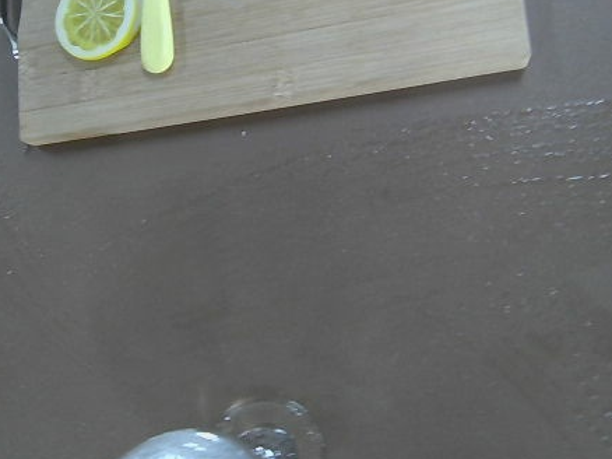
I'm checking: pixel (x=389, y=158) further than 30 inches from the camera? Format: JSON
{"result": false}
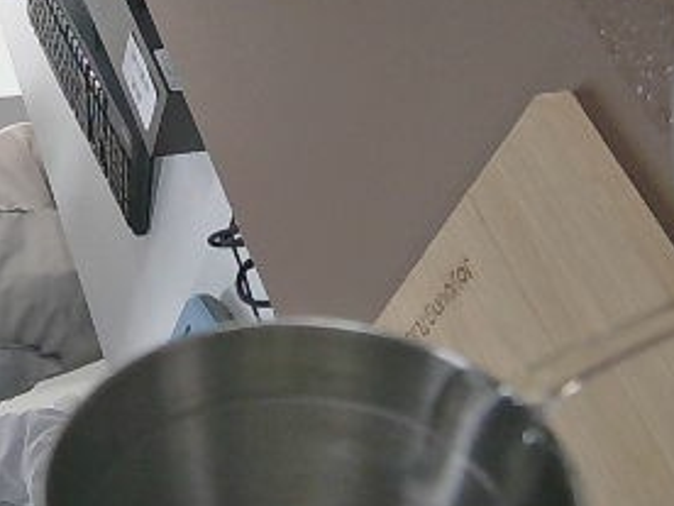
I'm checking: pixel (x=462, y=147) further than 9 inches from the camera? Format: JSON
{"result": true}
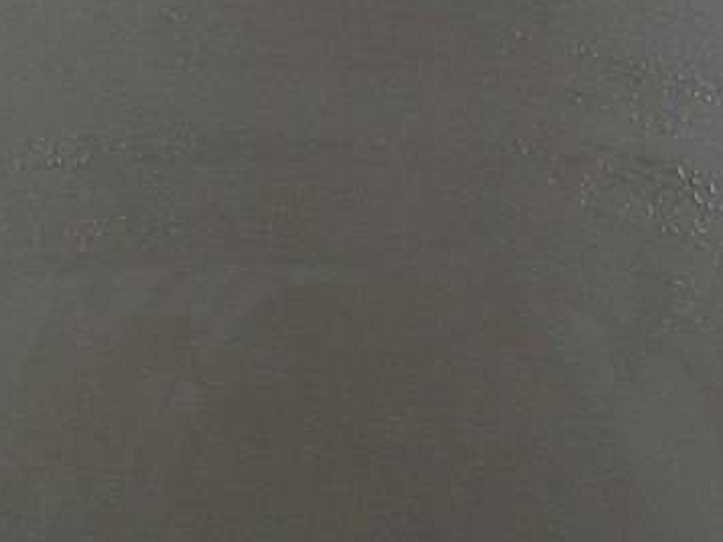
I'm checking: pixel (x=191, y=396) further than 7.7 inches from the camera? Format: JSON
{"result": true}
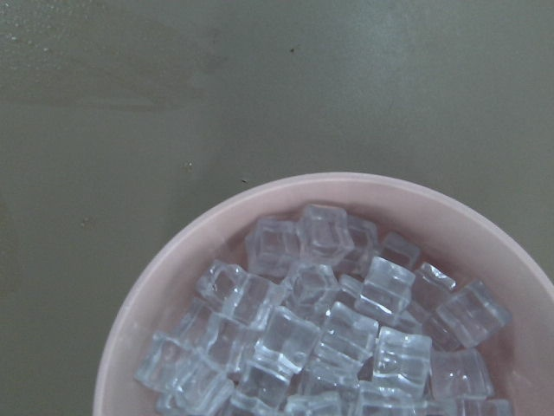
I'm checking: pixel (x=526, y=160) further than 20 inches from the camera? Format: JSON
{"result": false}
